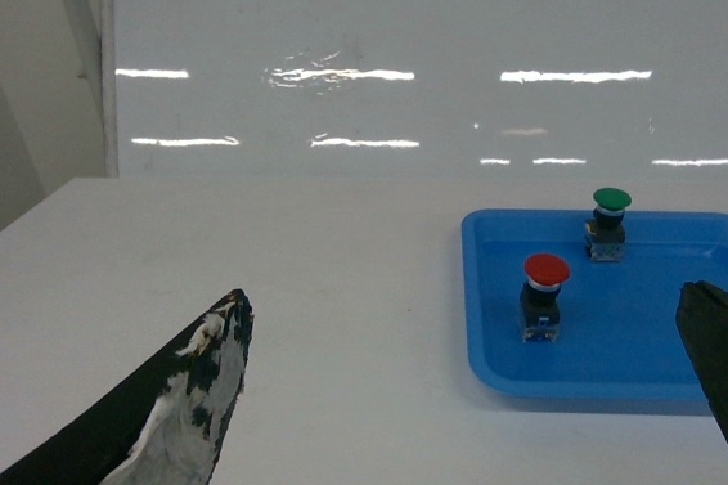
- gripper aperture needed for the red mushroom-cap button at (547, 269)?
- 3.6 cm.
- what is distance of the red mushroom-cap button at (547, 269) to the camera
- 42.9 cm.
